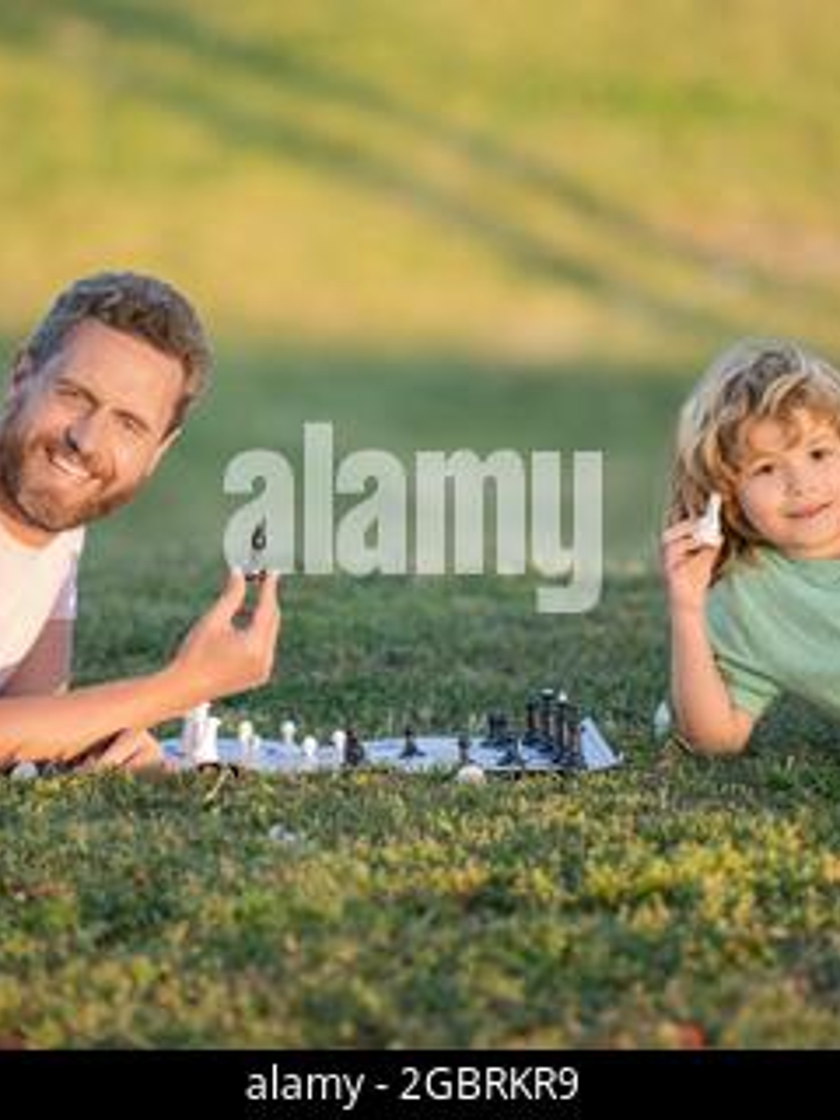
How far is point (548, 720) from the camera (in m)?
7.113
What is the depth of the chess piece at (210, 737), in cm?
675.0
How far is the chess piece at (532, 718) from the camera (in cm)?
719.5
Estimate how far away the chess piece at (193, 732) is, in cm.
680.1
